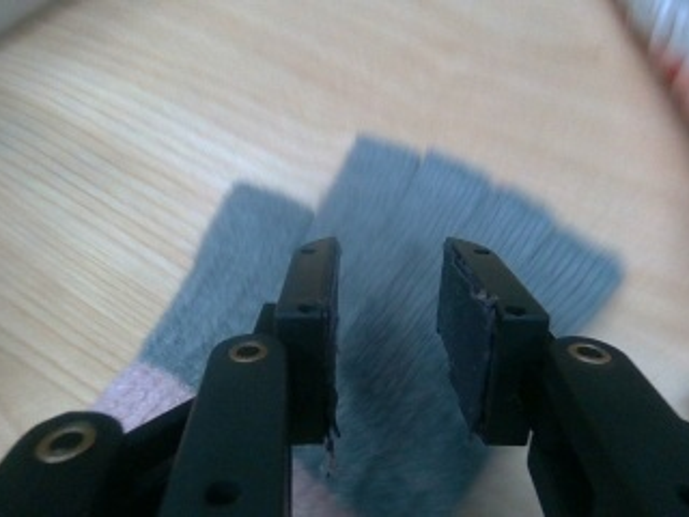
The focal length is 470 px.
At what distance from the camera does the point at 205,138 appear in inches?
7.0

Would you say the point at 222,408 lies more than 3.7 inches from where the camera is?
no

What's the depth of the point at 7,263 in this frame in inches?
6.1

Find the distance between the point at 95,156 and the camera. Answer in inches.
7.0

The point at 377,128 is less than 10 inches from camera, true?
yes

What's the distance between the point at 672,386 and the point at 7,263 in inches?
8.0

